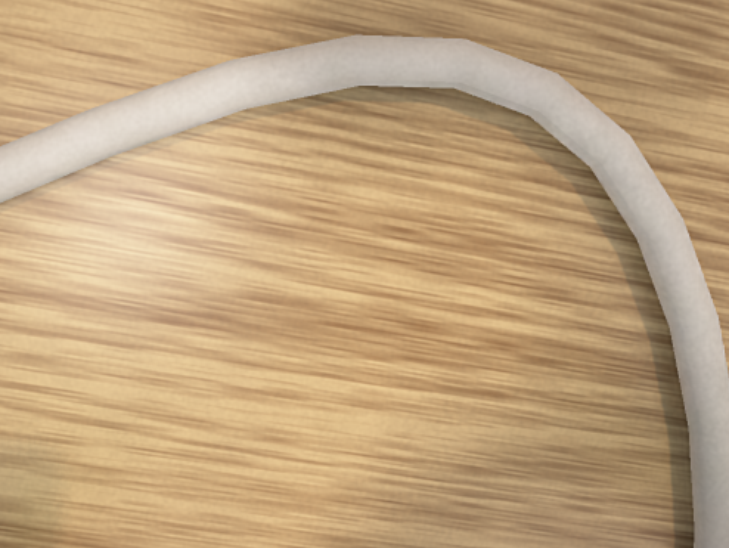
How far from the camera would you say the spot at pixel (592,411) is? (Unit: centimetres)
12.2 cm
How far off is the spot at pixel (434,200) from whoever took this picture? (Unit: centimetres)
11.4 cm
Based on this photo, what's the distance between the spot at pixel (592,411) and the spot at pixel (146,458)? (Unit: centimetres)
6.7 cm
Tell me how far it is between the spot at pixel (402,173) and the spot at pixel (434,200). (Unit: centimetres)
0.6 cm
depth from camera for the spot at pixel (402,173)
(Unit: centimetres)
11.3 cm
